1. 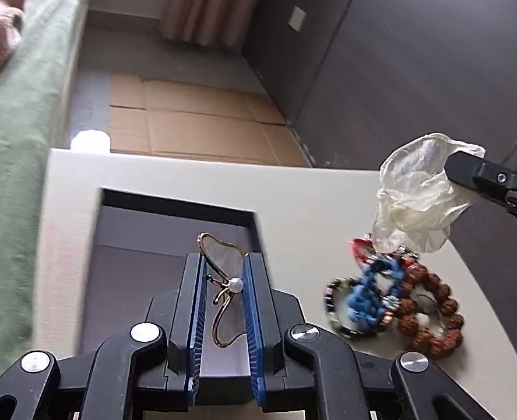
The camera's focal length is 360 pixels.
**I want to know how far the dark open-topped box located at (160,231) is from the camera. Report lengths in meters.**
0.238 m

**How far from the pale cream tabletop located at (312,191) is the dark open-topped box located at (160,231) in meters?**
0.198 m

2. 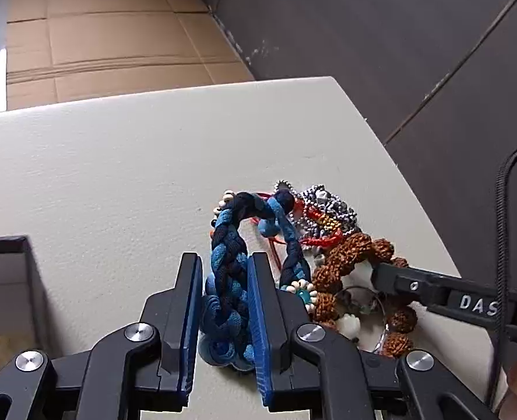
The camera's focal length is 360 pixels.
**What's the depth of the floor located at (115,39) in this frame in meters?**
0.872 m

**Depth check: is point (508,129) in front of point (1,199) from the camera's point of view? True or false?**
false

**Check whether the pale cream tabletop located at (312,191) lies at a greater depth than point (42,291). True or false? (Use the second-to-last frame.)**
true

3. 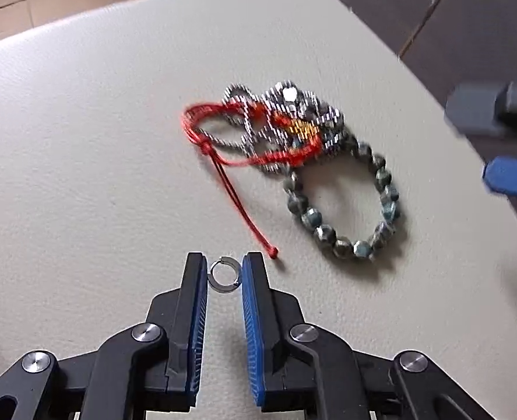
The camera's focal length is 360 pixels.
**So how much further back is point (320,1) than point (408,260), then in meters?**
0.070 m

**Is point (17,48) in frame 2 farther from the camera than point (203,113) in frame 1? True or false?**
false

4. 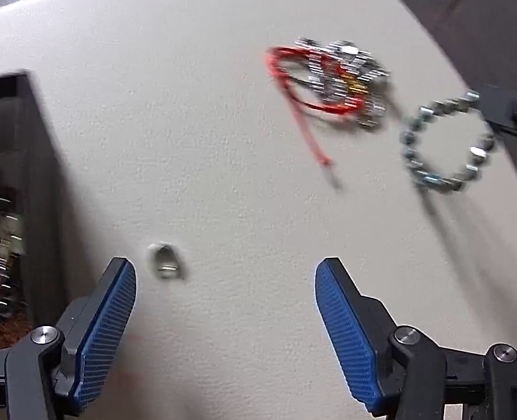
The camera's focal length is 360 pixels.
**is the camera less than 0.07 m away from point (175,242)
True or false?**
false

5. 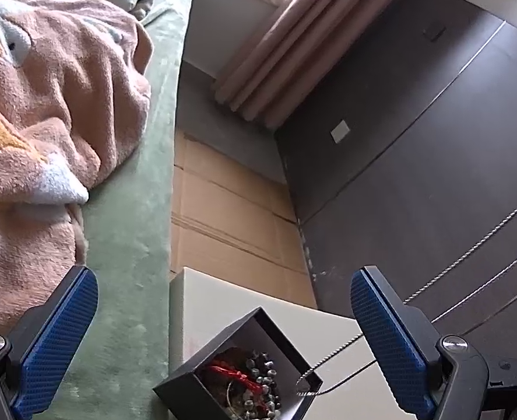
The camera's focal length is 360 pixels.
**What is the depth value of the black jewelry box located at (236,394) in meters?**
0.287 m

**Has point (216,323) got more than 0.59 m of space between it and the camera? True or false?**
false

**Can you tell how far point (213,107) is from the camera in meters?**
1.742 m

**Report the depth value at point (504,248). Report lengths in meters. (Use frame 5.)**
0.794 m

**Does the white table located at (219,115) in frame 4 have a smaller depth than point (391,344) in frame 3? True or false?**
false

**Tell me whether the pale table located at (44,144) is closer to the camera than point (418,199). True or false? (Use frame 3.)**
true

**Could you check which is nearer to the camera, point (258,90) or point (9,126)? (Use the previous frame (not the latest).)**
point (9,126)

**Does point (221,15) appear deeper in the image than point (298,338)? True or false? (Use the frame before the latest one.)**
true

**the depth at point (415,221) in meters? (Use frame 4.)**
0.203 m

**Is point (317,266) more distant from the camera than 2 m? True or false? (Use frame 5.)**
false

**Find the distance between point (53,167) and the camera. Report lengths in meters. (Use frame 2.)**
0.191 m

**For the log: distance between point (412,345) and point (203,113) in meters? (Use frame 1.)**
1.134 m

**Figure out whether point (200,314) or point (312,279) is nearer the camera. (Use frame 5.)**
point (200,314)

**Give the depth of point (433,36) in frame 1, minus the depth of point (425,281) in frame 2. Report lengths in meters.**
0.593 m

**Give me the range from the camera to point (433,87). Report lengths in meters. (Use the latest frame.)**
1.179 m

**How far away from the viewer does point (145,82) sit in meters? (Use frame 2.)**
0.842 m

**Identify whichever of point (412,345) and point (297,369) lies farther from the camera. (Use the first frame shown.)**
point (412,345)

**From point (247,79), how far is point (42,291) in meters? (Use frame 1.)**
1.542 m

